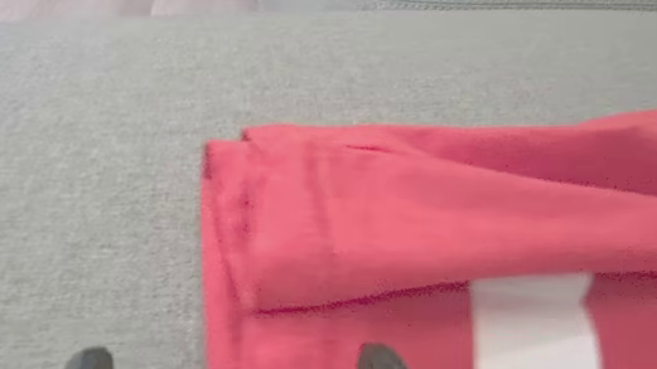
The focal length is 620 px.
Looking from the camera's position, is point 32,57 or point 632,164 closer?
point 632,164

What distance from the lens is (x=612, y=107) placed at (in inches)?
10.47

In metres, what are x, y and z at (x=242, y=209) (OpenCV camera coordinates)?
(-0.023, 0.007, 0.173)

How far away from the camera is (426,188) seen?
0.585 ft

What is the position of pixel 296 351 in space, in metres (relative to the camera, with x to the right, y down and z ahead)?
(-0.007, 0.038, 0.139)

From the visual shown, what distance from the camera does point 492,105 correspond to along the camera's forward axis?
26.2 cm

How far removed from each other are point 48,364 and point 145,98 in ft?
0.47

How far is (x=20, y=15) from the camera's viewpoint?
1.55 m

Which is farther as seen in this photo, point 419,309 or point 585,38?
point 585,38

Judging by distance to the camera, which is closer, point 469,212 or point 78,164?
point 469,212

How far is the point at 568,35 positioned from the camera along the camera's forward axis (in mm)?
346

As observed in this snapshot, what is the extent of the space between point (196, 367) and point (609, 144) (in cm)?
14.7

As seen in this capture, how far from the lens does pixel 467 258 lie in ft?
0.51

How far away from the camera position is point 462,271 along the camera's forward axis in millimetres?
153

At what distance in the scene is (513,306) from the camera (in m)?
0.16

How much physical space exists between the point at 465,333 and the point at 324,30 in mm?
223

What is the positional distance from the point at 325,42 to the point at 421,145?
0.447 feet

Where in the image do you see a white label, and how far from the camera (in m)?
(534, 346), 0.151 m

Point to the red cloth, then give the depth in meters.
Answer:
(623, 213), 0.179 meters
